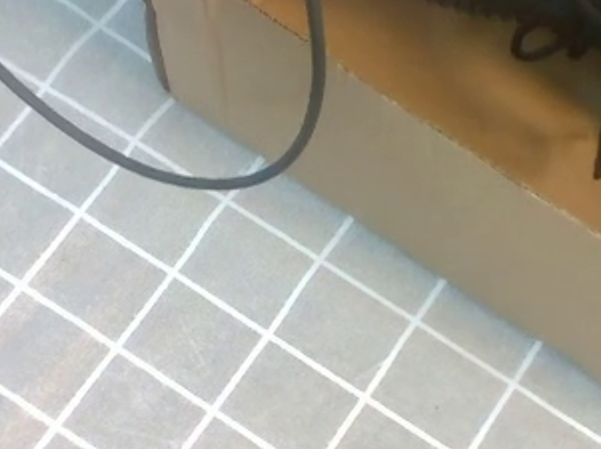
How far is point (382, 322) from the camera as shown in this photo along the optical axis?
0.50 metres

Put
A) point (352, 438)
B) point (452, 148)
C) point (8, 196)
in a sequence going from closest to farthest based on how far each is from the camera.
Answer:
point (452, 148) < point (352, 438) < point (8, 196)

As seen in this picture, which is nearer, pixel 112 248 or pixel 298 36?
pixel 298 36

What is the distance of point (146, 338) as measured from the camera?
0.50 meters

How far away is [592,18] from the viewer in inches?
18.28

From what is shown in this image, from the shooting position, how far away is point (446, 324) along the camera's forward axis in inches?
19.80

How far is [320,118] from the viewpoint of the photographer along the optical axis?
17.65 inches

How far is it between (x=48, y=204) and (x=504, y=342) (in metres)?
0.20

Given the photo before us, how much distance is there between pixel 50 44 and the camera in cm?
55.1

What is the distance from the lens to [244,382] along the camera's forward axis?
19.43 inches

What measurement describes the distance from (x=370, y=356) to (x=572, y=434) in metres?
0.09

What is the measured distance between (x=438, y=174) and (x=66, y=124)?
0.19m

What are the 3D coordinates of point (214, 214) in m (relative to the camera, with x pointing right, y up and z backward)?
(-0.037, 0.004, -0.521)

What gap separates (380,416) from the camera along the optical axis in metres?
0.49

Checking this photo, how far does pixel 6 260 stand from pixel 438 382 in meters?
0.19

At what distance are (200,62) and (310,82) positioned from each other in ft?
0.22

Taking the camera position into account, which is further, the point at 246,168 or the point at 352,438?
the point at 246,168

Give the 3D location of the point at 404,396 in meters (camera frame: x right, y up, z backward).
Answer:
(0.043, -0.071, -0.491)

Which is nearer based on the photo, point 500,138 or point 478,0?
point 478,0

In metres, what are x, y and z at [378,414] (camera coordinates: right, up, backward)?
(0.032, -0.078, -0.489)

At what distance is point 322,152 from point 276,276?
6.4 centimetres

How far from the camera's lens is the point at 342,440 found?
0.48 metres

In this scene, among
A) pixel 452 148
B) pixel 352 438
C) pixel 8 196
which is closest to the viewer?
pixel 452 148
